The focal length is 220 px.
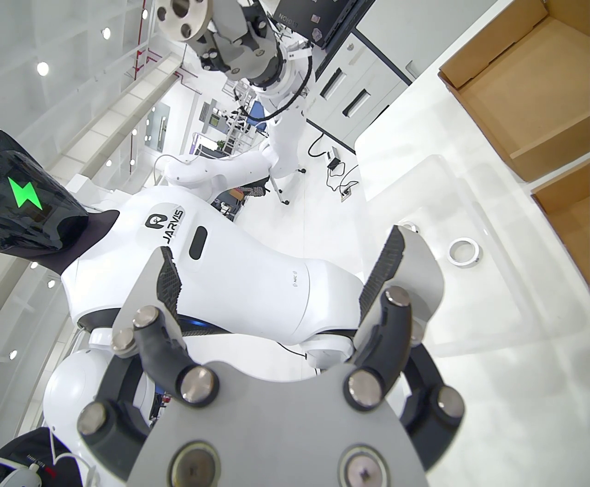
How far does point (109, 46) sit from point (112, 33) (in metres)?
0.252

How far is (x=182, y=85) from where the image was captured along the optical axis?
5.297 metres

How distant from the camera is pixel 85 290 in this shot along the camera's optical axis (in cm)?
34.6

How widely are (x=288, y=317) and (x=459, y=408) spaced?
1.447ft

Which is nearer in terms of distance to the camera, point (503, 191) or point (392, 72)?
point (503, 191)

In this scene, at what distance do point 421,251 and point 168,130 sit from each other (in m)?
6.607

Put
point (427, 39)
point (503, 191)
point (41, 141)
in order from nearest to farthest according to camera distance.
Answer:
point (503, 191), point (427, 39), point (41, 141)

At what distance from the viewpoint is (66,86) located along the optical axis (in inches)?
147.70

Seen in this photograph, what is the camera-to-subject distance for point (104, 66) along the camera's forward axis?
435.5 centimetres

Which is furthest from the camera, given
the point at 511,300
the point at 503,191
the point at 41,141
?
the point at 41,141

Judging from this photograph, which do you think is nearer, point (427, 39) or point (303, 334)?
point (303, 334)

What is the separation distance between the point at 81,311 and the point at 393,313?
452 mm

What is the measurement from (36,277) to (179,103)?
15.653ft

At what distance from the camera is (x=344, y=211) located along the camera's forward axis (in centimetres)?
180.1

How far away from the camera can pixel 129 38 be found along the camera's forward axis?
461.3cm

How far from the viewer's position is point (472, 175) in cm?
38.4

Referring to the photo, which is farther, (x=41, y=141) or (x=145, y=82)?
(x=145, y=82)

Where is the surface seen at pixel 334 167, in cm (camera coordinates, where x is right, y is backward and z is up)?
(51.9, -221.2, 70.0)

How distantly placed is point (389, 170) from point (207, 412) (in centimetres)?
64.9

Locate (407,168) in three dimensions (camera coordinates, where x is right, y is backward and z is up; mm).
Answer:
(308, -529, 169)

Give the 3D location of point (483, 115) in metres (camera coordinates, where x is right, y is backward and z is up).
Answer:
(0.395, -0.395, 0.237)

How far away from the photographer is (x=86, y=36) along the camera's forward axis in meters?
3.640

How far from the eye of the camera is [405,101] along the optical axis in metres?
0.618
